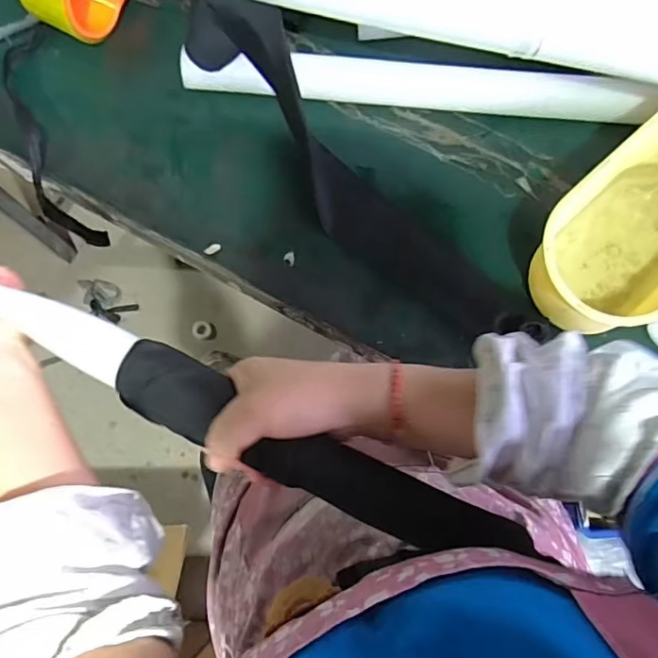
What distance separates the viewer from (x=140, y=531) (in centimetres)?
33.9

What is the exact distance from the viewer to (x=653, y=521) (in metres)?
0.258

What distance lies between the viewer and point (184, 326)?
143.5 cm

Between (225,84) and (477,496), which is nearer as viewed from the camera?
(477,496)

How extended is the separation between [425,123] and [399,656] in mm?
592

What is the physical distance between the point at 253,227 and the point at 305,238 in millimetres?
61

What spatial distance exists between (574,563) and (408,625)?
305 millimetres

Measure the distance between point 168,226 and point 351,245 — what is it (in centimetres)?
20.8

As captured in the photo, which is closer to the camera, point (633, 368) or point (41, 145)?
point (633, 368)

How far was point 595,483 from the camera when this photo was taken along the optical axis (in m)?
0.298

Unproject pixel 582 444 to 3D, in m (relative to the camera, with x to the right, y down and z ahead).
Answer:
(0.143, 0.066, 0.289)

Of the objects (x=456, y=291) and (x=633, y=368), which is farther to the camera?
(x=456, y=291)

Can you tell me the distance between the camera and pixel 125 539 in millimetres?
324

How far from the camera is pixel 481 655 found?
208 mm

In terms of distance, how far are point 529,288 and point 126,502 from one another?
0.443 m

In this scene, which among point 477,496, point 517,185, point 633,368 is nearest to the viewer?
point 633,368

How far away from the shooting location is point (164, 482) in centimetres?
132.0

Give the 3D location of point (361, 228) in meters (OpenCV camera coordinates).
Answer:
(0.037, -0.106, 0.618)

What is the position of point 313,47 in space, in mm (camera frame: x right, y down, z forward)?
(-16, -329, 698)

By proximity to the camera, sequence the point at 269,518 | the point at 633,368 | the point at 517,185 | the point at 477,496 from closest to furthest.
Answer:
the point at 633,368 < the point at 477,496 < the point at 269,518 < the point at 517,185

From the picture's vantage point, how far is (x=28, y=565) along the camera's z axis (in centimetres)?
29.6

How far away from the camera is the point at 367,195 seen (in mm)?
630

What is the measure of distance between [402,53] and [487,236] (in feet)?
0.793
